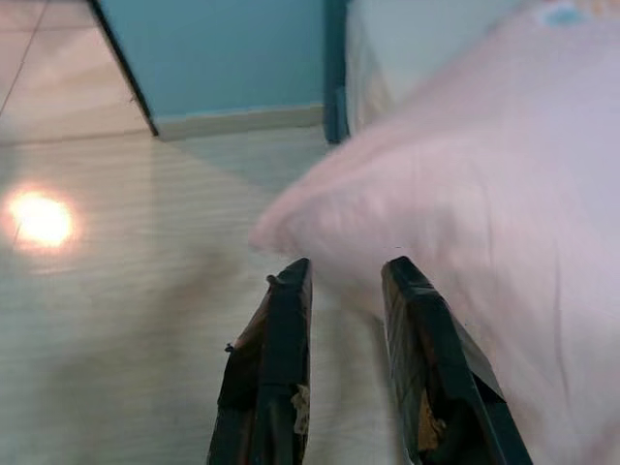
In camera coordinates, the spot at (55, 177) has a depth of 91.5 cm.
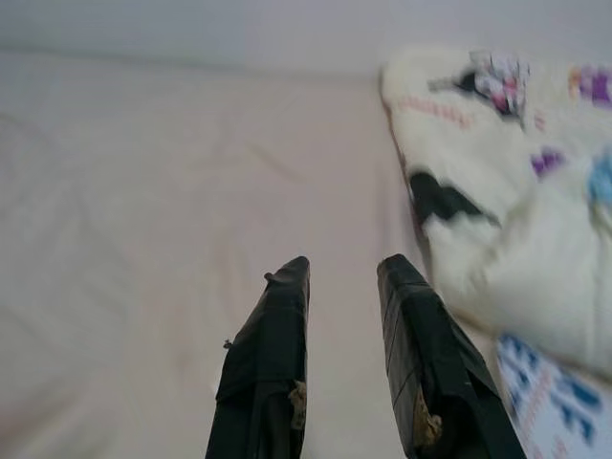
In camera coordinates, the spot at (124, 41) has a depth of 91.9 cm.
